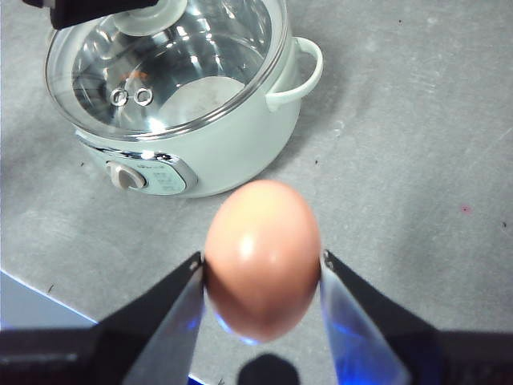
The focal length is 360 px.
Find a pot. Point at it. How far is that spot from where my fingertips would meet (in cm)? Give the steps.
Where the fingertips would meet: pixel (262, 261), depth ≈ 13.4 cm
Pot: pixel (216, 152), depth ≈ 33.0 cm
Ahead = object depth - fingertip depth = 33.0 - 13.4 = 19.6 cm
Right of the fingertips ≈ -4.2 cm
Down from the fingertips ≈ -6.1 cm
Straight-line distance = √(ahead² + right² + down²) = √(19.6² + (-4.2)² + (-6.1)²) = 21.0 cm
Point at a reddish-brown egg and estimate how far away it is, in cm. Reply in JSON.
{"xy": [260, 257], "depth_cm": 10.9}
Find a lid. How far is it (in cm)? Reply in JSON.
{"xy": [184, 64], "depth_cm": 46.7}
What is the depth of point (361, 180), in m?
0.399
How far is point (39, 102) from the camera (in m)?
0.535
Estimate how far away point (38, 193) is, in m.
0.463
